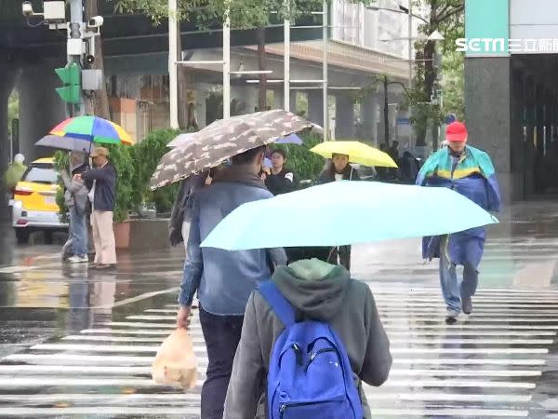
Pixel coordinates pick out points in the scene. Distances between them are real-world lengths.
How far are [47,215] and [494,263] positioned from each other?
968 centimetres

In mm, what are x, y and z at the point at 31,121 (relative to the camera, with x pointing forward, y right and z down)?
(60705, -10805, -3832)

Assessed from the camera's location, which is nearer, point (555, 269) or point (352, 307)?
point (352, 307)

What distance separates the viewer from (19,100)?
6210 centimetres

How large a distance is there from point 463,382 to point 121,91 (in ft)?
200

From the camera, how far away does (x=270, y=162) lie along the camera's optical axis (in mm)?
20594

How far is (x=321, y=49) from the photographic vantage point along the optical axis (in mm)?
71785

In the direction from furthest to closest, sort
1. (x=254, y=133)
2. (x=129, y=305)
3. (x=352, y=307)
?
(x=129, y=305)
(x=254, y=133)
(x=352, y=307)

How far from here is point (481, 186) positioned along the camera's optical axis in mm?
12909

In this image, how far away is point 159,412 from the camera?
29.3 ft

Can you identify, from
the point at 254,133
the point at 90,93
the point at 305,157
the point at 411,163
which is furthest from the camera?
the point at 411,163

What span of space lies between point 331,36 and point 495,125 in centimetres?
3733

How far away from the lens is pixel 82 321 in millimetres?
13897

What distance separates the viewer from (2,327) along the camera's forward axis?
13450 mm

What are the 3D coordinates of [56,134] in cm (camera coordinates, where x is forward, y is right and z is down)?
(2018, -323, -108)

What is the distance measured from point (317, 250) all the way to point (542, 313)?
29.9 ft

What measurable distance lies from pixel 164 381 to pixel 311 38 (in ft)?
168

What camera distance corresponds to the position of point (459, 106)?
73.6 metres

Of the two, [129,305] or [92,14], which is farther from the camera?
[92,14]

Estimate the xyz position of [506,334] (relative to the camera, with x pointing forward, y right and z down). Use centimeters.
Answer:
(1249, 203, 112)

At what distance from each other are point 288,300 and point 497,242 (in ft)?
59.8

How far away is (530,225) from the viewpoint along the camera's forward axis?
26.6 m

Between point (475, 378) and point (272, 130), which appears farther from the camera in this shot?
point (475, 378)
